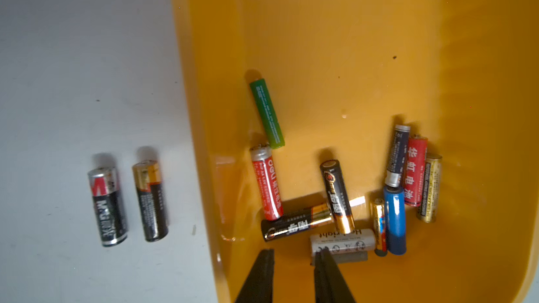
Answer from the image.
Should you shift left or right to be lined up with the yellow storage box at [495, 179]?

right

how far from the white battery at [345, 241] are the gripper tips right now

~7 centimetres

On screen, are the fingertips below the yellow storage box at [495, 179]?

yes

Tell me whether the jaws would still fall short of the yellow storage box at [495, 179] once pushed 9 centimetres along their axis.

no

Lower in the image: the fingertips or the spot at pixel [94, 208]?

the fingertips

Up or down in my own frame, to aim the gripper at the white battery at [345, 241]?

down

